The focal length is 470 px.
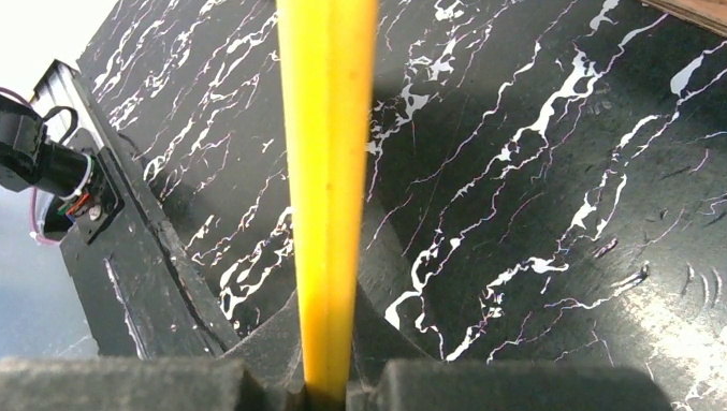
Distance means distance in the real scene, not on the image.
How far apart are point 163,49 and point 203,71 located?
0.110 m

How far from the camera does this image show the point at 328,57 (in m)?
0.045

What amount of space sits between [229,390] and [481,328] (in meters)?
0.278

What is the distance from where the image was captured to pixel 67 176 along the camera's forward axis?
54.1cm

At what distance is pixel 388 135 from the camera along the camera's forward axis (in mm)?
377

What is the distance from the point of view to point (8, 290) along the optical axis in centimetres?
60.0

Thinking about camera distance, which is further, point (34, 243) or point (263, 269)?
point (34, 243)

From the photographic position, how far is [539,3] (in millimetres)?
352

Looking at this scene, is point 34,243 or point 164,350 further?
point 34,243

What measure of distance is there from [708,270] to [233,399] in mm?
285

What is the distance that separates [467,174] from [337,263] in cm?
28.5

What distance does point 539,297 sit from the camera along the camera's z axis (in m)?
0.282

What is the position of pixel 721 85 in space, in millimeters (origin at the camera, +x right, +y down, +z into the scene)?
(202, -68, 276)

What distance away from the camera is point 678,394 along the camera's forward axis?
0.236 m

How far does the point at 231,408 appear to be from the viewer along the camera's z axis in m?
0.034

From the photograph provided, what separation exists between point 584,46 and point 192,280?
0.373 m

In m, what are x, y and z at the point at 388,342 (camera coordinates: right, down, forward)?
(0.005, 0.026, 0.087)

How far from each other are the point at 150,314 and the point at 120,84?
362 mm

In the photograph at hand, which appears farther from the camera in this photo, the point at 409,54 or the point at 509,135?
the point at 409,54

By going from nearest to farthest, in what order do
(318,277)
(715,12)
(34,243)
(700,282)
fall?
1. (318,277)
2. (700,282)
3. (715,12)
4. (34,243)

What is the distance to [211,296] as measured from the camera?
0.412 meters

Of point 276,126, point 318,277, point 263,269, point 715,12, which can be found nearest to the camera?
point 318,277

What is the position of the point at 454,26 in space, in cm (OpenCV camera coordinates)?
(7.3, -14.4, 38.3)
